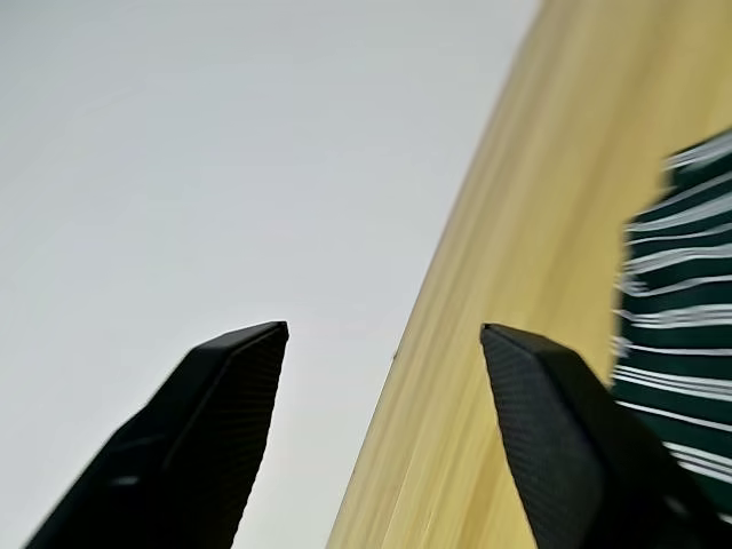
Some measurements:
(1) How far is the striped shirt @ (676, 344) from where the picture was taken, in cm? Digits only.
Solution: 19.8
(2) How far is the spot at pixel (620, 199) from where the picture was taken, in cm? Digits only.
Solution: 29.3
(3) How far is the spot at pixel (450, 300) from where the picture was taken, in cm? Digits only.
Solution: 59.8
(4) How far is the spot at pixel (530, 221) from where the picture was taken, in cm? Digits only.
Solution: 43.5
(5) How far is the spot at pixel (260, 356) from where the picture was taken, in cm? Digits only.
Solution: 7.9
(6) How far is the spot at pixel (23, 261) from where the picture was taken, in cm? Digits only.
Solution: 66.7
